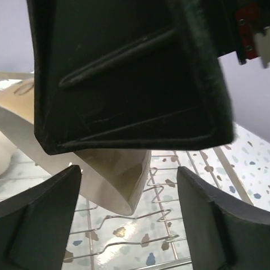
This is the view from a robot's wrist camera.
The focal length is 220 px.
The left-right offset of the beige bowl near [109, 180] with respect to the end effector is 0.8 centimeters to the left.
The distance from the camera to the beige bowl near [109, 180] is 11.4 centimeters.
